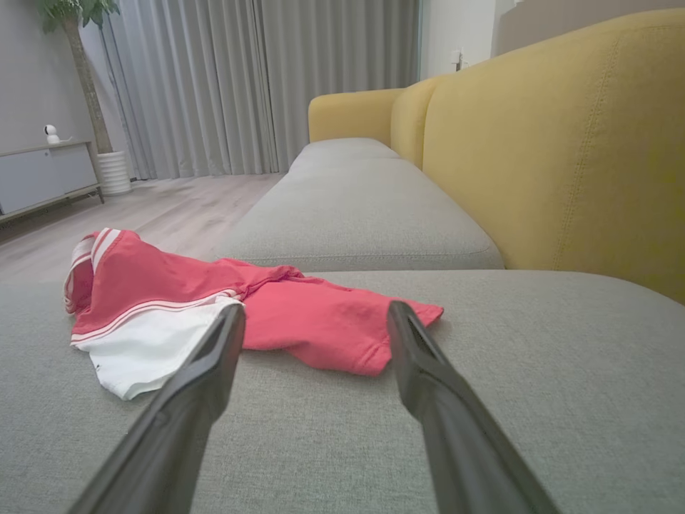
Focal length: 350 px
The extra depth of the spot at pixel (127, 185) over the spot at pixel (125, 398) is 282.0 cm.
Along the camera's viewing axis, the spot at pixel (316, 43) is 329.7 cm out.
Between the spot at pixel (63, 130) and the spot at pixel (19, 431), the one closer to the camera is the spot at pixel (19, 431).
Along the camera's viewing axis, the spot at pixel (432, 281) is 42.8 cm out.
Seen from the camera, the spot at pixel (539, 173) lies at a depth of 60.5 cm.
